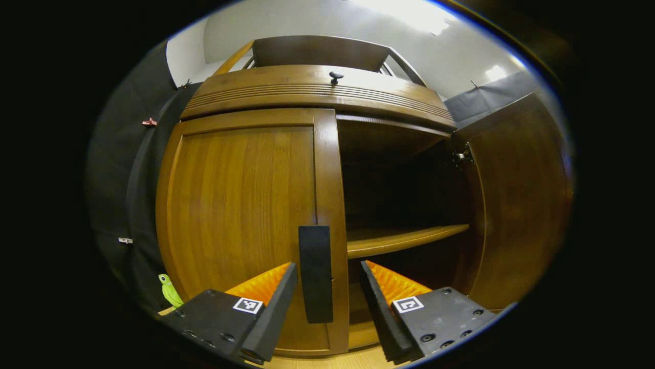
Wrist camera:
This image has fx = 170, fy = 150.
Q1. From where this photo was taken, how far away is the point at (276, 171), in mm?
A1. Roughly 195 mm.

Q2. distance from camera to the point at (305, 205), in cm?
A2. That's 19.1 cm.

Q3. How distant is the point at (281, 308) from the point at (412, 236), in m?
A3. It's about 0.233 m.

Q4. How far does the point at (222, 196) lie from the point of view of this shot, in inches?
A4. The camera is 6.9 in from the point at (222, 196).

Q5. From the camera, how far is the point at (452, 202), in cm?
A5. Maybe 28.5 cm.

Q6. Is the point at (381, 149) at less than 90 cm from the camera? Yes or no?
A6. Yes.

